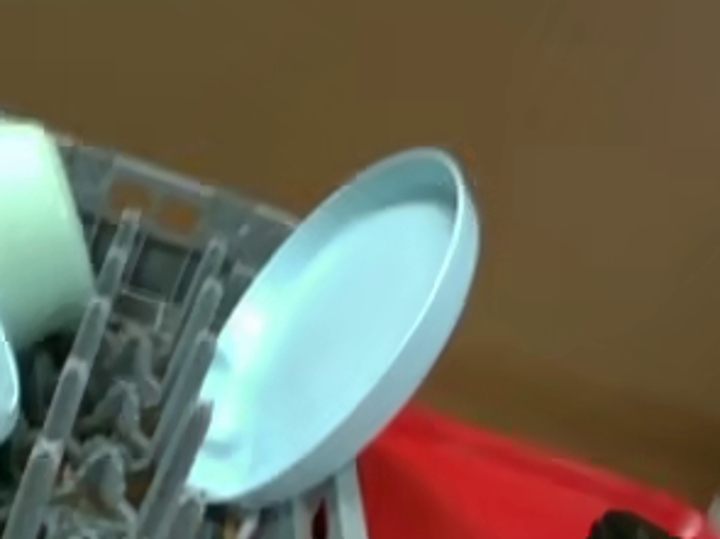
**What's the camera's distance to the spot at 308,279 (inches)?**
17.2 inches, roughly.

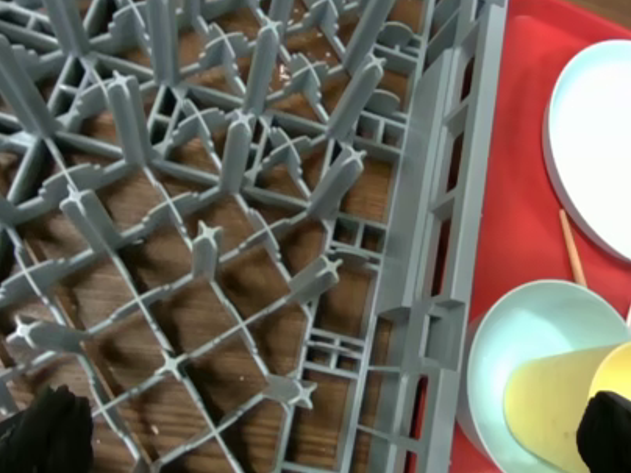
**What's the camera's distance to the spot at 433,459 (inches)?**
7.6 inches, roughly.

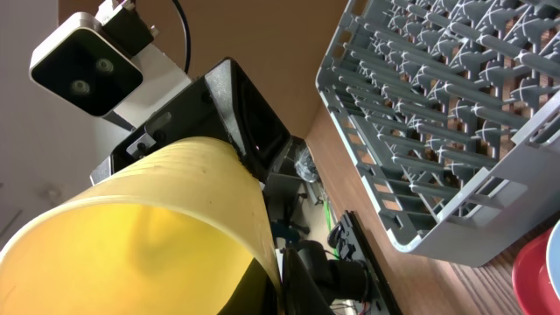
**What's the camera's distance to the spot at 273,63 (inches)?**
30.2 inches, roughly.

